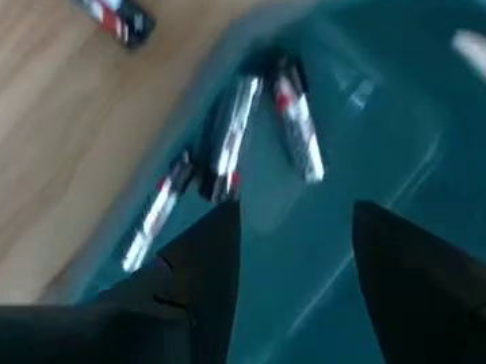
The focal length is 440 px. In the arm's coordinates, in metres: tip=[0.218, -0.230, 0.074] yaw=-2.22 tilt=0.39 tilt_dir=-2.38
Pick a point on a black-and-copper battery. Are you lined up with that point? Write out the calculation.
Black-and-copper battery: at (233, 110)
Where the gripper would land: (213, 131)
Error right in the picture ≈ 0.008 m
Error up in the picture ≈ 0.007 m
Picture right, in the arm's axes = (cos(yaw), sin(yaw)) = (cos(-2.22), sin(-2.22)) = (-0.605, -0.797)
Picture up, in the arm's axes = (-sin(yaw), cos(yaw)) = (0.797, -0.605)
Move = error right × picture right + error up × picture up = 0.008 × (-0.605, -0.797) + 0.007 × (0.797, -0.605) = (0.001, -0.011) m
Target = tip + move = (0.218, -0.230) + (0.001, -0.011) = (0.219, -0.241) m
Length of the move = √(0.001² + (-0.011)²) = 0.011 m
Lined up (within 0.02 m)? 0.011 < 0.02, so yes
